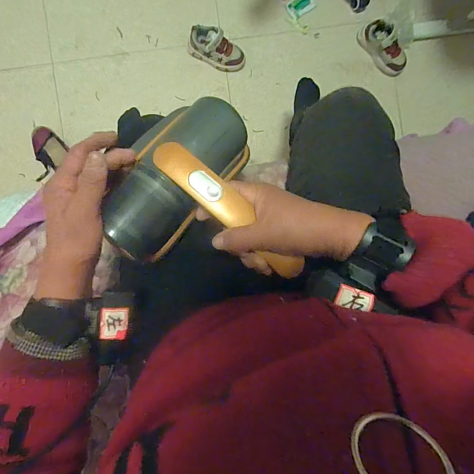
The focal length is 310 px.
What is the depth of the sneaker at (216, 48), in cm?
102.1
